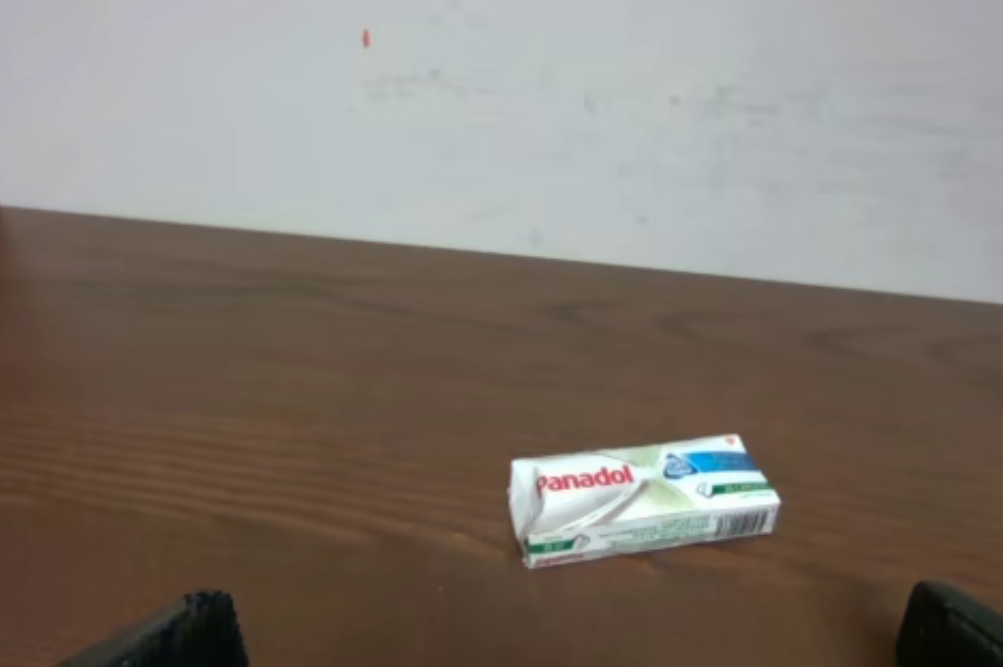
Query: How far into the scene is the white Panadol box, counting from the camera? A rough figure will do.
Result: 319 mm
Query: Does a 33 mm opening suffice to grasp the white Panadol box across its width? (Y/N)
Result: N
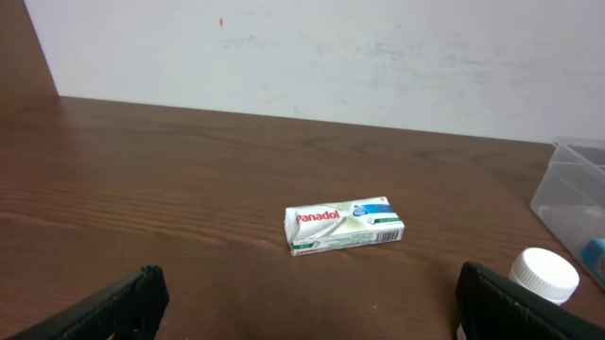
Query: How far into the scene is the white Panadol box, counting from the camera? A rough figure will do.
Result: 317 mm
